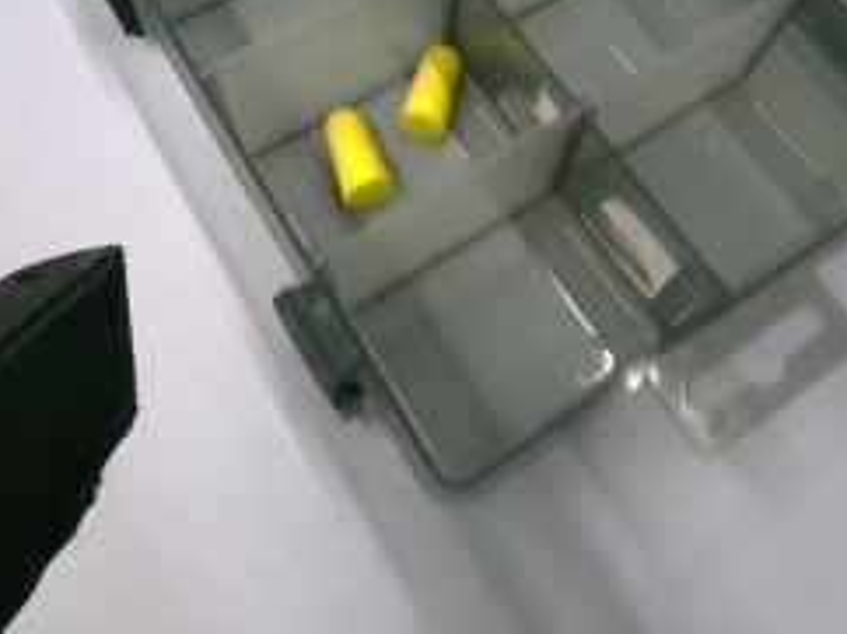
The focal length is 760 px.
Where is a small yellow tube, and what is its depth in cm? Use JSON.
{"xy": [425, 117], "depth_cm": 18.9}
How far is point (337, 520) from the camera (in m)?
0.167
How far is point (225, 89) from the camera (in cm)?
16.4
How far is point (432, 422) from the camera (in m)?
0.174
